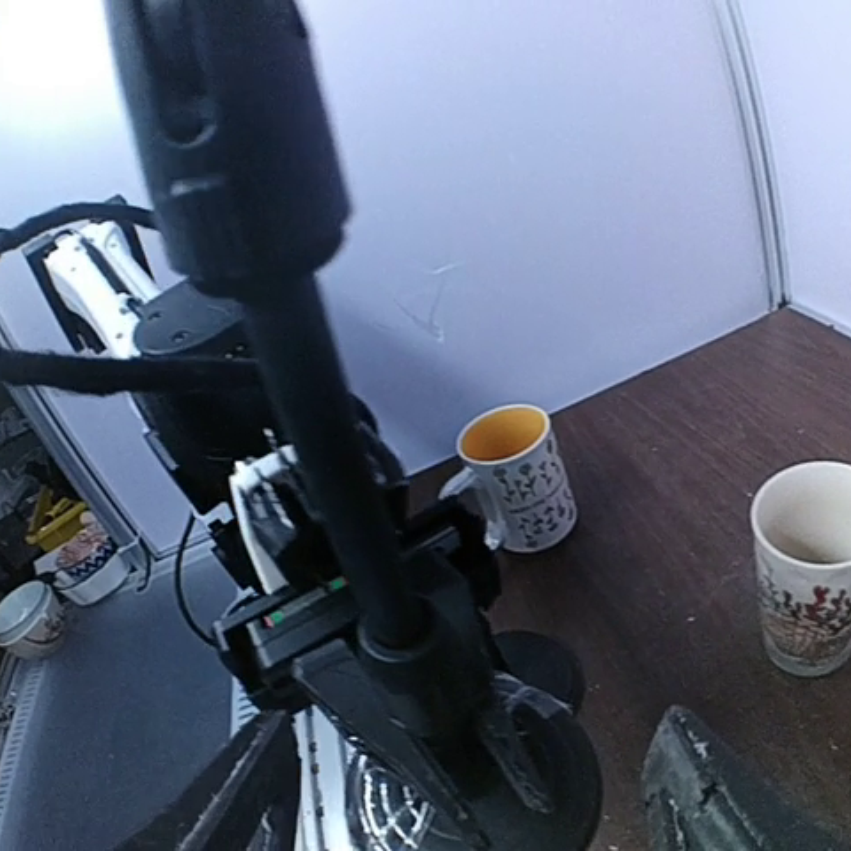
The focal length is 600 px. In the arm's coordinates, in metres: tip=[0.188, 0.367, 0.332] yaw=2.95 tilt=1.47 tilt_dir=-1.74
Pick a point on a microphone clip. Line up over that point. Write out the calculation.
Microphone clip: pixel (222, 142)
Spot straight below the gripper: below the picture
Error right in the picture ≈ 0.004 m
Error up in the picture ≈ 0.007 m
Picture right, in the arm's axes = (cos(yaw), sin(yaw)) = (cos(2.95), sin(2.95)) = (-0.982, 0.190)
Picture up, in the arm's axes = (-sin(yaw), cos(yaw)) = (-0.190, -0.982)
Move = error right × picture right + error up × picture up = 0.004 × (-0.982, 0.190) + 0.007 × (-0.190, -0.982) = (-0.005, -0.006) m
New position = tip + move = (0.188, 0.367) + (-0.005, -0.006) = (0.183, 0.361) m
Length of the move = √((-0.005)² + (-0.006)²) = 0.008 m
Lined up before moving (within 0.02 m)? 0.008 < 0.02, so yes
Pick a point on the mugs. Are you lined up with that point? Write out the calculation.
Mugs: pixel (816, 568)
Spot straight below the gripper: below the picture
Error right in the picture ≈ 0.149 m
Error up in the picture ≈ 0.157 m
Picture right, in the arm's axes = (cos(yaw), sin(yaw)) = (cos(2.95), sin(2.95)) = (-0.982, 0.190)
Picture up, in the arm's axes = (-sin(yaw), cos(yaw)) = (-0.190, -0.982)
Move = error right × picture right + error up × picture up = 0.149 × (-0.982, 0.190) + 0.157 × (-0.190, -0.982) = (-0.176, -0.126) m
New position = tip + move = (0.188, 0.367) + (-0.176, -0.126) = (0.012, 0.241) m
Length of the move = √((-0.176)² + (-0.126)²) = 0.216 m
Lined up (within 0.02 m)? 0.216 ≥ 0.02, so no
